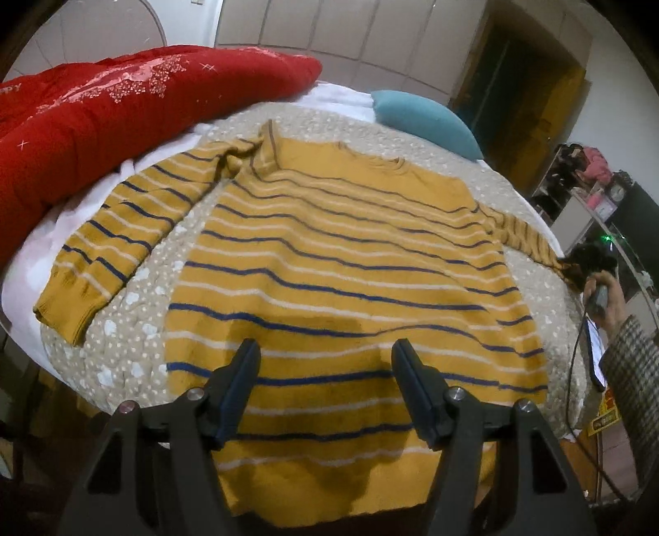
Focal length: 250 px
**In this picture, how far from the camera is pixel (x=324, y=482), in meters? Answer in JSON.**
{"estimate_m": 0.131}

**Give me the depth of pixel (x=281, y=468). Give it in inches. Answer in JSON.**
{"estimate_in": 5.2}

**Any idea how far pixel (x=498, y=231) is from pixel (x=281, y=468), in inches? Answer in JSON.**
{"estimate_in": 17.0}

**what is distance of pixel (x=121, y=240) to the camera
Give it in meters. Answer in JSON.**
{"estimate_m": 0.185}

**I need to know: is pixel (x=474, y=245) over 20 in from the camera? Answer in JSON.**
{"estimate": false}

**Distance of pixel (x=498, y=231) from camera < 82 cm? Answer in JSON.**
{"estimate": true}

